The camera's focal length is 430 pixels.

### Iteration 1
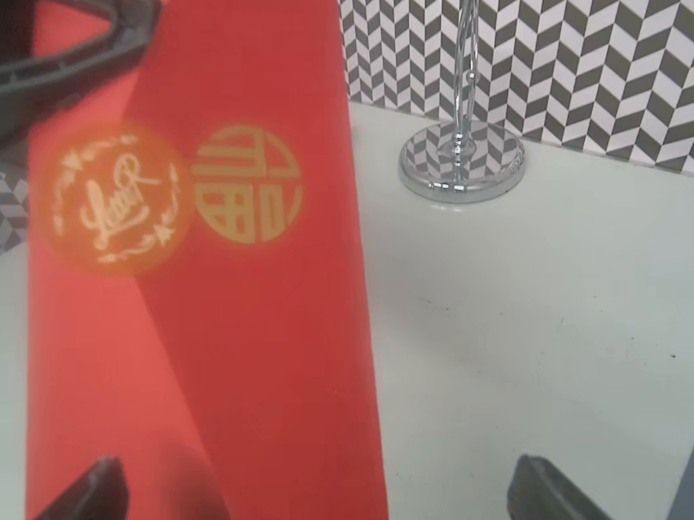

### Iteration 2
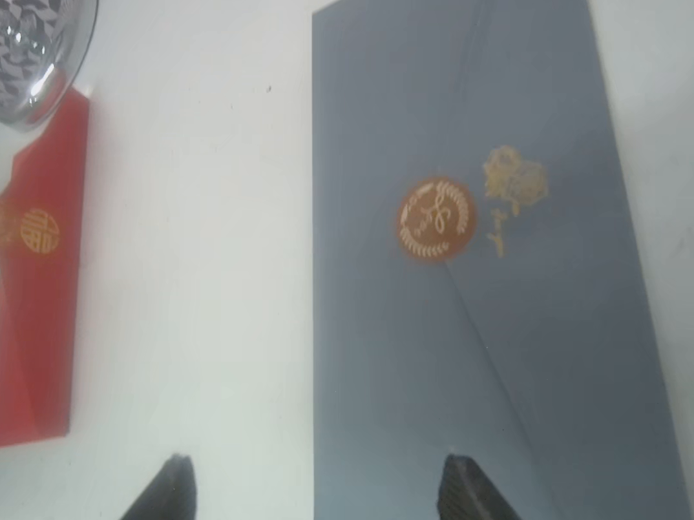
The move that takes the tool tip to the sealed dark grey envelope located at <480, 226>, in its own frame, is 2 inches right, 1 inch up and 3 inches forward.
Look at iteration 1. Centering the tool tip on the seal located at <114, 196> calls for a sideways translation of 2 inches left.
